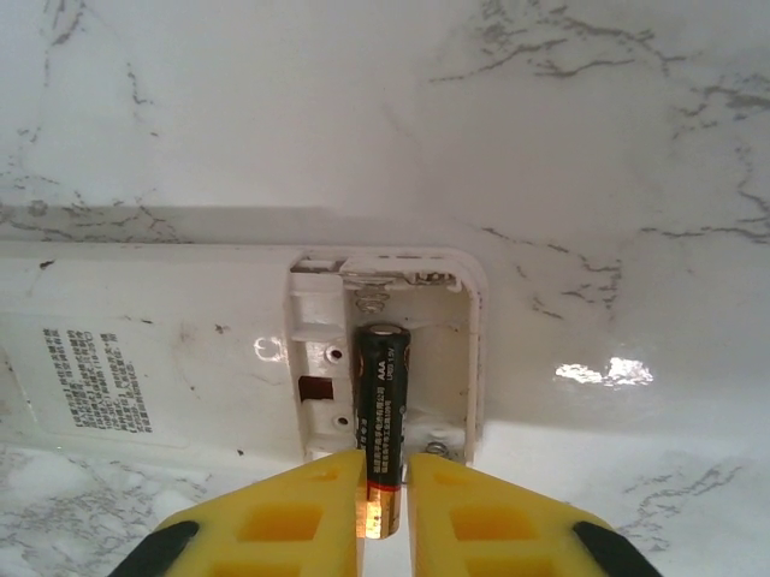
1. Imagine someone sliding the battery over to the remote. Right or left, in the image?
left
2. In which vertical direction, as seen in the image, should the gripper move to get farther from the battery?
down
